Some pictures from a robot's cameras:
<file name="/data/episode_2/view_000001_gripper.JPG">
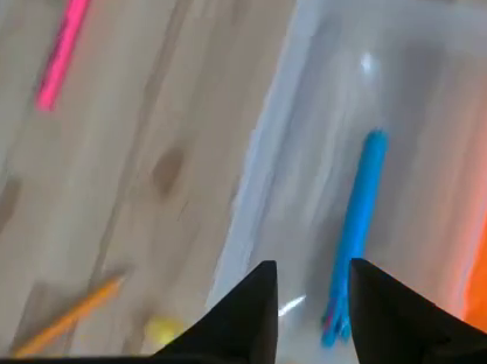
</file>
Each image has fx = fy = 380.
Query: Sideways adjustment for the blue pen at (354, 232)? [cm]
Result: 3.6 right
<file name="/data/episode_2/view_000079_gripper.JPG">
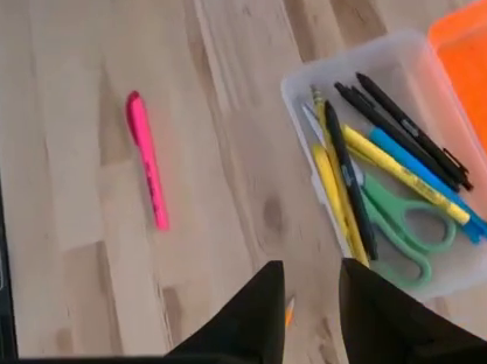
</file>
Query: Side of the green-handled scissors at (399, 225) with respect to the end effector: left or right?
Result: right
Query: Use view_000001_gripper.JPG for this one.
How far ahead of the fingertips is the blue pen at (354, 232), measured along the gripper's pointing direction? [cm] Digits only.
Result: 11.0
